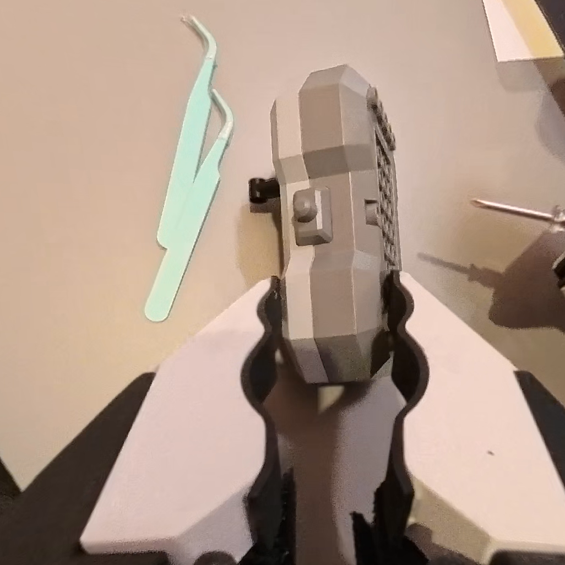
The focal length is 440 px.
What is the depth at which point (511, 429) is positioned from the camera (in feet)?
0.238

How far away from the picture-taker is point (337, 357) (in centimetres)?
13.2

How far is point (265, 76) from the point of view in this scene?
20.9 centimetres

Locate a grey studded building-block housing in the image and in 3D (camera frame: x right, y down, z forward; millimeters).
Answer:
[336,209], at (18, -22, 139)

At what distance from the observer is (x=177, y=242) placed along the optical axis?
187mm

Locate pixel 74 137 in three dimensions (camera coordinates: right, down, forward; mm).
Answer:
(-80, -55, 193)

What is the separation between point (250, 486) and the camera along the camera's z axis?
67mm

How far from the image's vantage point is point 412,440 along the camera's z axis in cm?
7.3

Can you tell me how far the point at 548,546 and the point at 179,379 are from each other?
0.233 ft

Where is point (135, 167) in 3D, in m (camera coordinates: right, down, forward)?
(-0.057, -0.045, 0.194)

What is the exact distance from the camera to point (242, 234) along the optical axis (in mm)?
194

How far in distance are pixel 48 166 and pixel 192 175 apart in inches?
2.10

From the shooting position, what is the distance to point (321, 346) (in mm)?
131
